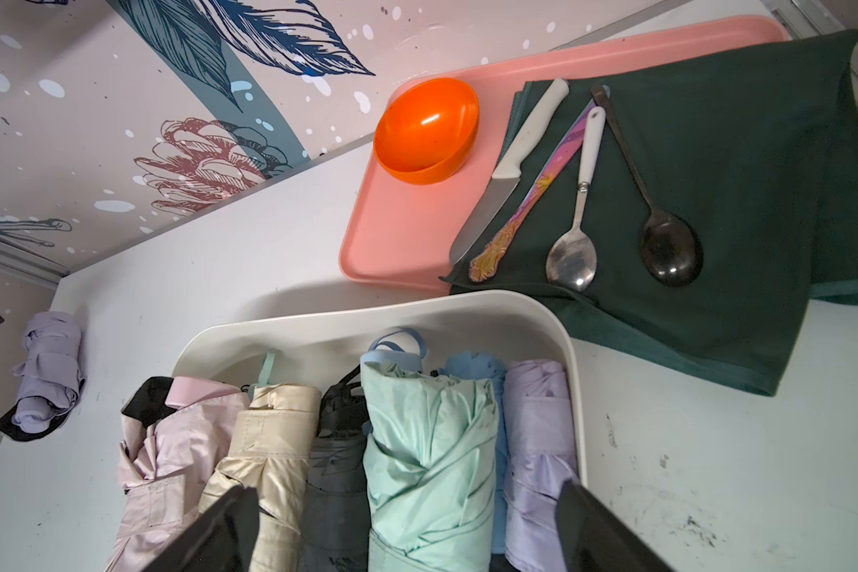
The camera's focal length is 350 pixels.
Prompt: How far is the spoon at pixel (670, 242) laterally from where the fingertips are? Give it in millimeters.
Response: Right: 202 millimetres

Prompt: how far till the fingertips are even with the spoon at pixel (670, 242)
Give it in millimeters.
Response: 195 millimetres

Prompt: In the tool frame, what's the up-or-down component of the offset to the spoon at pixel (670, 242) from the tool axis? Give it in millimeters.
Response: Up: 9 millimetres

